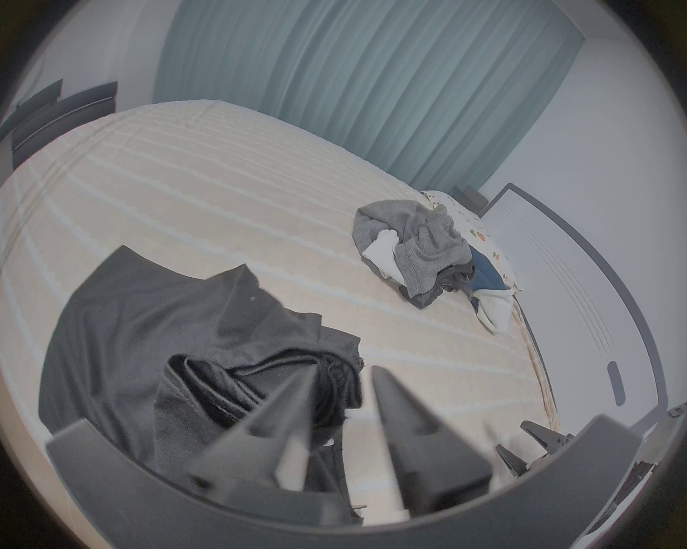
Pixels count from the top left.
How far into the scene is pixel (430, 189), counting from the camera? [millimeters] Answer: Around 1397mm.
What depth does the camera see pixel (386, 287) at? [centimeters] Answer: Roughly 32.3cm from the viewpoint.
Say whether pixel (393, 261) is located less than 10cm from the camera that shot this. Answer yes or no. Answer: No.
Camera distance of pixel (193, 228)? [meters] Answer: Roughly 0.212m from the viewpoint.
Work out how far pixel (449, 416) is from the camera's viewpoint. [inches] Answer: I'd estimate 8.1in.
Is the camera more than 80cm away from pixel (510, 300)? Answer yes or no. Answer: No.
